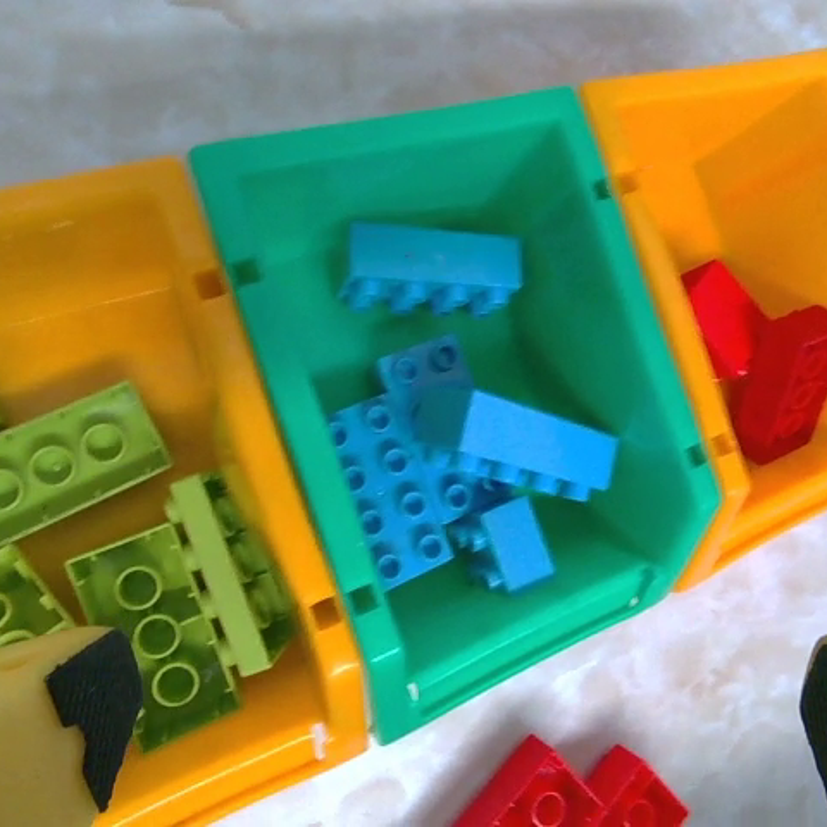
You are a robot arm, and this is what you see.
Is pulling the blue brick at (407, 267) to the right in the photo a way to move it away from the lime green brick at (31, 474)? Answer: Yes
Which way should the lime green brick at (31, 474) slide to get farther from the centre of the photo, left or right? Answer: Left
